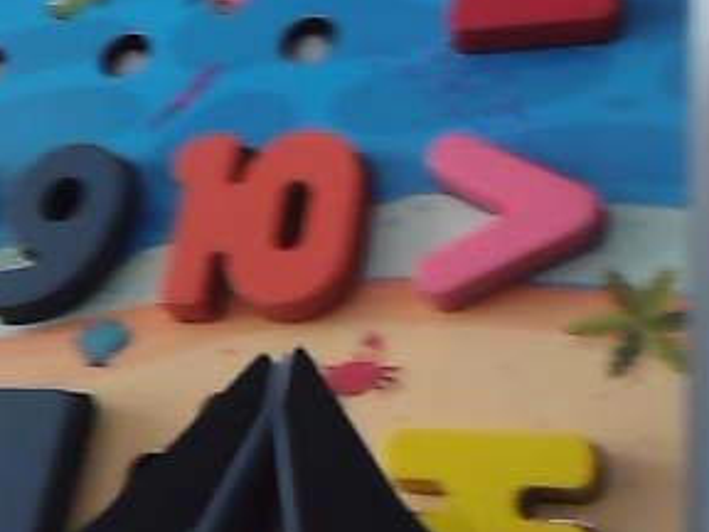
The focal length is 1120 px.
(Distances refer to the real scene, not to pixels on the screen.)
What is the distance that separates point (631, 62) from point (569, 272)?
0.05 m

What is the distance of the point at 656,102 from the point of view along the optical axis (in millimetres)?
236

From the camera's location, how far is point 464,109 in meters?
0.25

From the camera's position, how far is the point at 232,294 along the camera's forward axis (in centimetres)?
24.7

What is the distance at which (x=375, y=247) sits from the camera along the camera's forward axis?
23.8cm

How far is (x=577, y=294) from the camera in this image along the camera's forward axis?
0.724 feet

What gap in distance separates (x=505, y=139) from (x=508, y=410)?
62mm

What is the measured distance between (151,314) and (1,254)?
4.7 centimetres

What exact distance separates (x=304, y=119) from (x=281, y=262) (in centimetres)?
4.4

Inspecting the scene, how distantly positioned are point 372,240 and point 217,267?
3.5 cm

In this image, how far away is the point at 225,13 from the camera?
0.28 metres

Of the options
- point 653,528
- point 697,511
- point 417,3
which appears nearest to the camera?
point 653,528

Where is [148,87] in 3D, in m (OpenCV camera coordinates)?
(-0.052, -0.045, 0.281)

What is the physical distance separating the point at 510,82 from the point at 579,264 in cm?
4.9

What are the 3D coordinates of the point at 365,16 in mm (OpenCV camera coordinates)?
(3, -61, 269)

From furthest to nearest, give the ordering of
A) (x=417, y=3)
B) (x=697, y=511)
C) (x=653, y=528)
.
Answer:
(x=417, y=3) > (x=697, y=511) > (x=653, y=528)

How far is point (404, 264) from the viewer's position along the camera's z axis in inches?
9.22

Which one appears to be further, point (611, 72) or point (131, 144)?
point (131, 144)

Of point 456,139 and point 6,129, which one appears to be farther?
point 6,129

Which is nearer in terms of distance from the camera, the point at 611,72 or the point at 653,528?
the point at 653,528

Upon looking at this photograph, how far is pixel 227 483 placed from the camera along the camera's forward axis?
90 millimetres

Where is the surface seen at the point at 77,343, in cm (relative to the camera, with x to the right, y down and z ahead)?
(-6.3, 1.7, 25.5)

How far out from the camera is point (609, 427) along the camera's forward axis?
20.6 centimetres
